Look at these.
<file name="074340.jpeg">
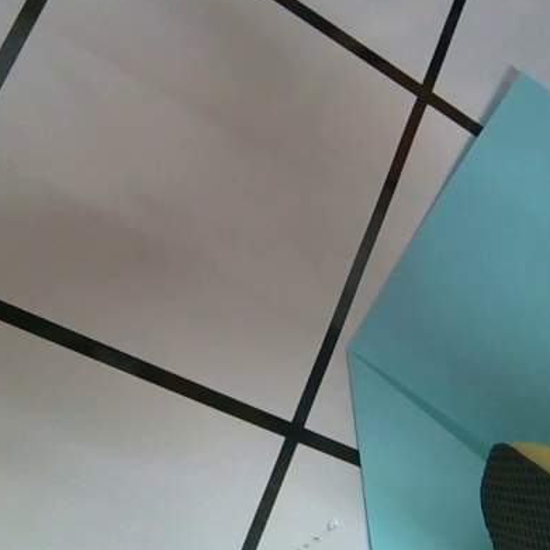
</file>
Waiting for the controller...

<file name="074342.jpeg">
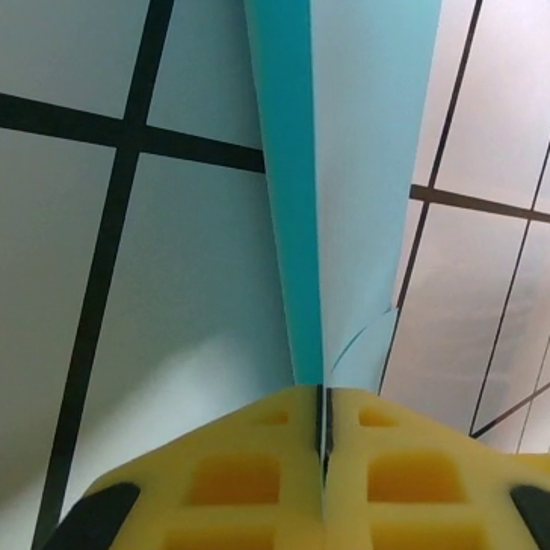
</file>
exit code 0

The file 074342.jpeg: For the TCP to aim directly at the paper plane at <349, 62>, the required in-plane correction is 5 mm to the right and 44 mm up.
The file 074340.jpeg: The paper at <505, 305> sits 164 mm from the camera.
